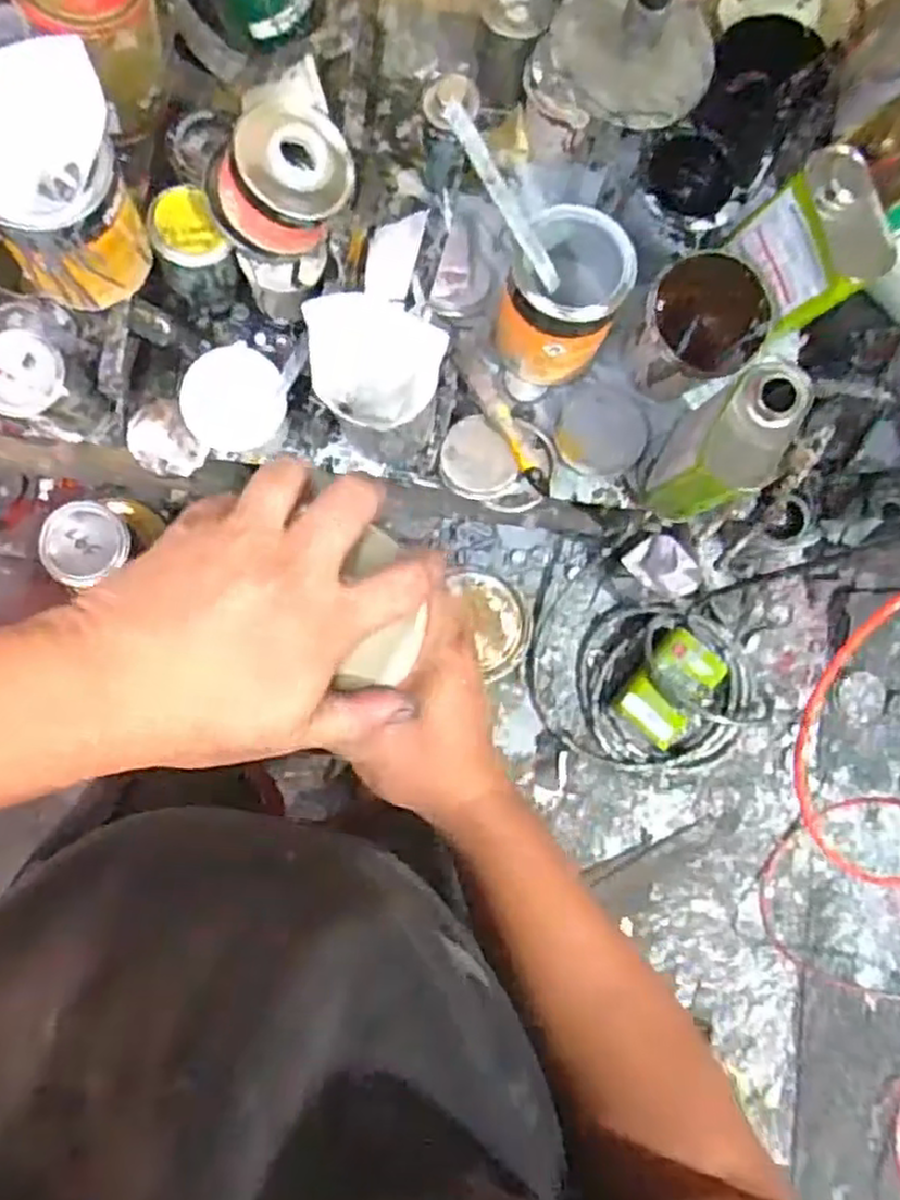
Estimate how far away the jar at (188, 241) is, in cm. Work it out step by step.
Opposite edges: (171, 186), (220, 314)
Actual size ≈ 13.0 cm
Size in the image = sqrt((220 - 171)^2 + (314 - 186)^2) = 137 px
Focal length ≈ 810 px
Depth = focal length * actual size / size in the image = 810 * 13.0 / 137 = 76.9 cm
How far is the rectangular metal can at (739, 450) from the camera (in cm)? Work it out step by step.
Opposite edges: (646, 507), (812, 385)
Actual size ≈ 19.3 cm
Size in the image = sqrt((812 - 646)^2 + (507 - 385)^2) = 206 px
Depth = focal length * actual size / size in the image = 810 * 19.3 / 206 = 75.9 cm
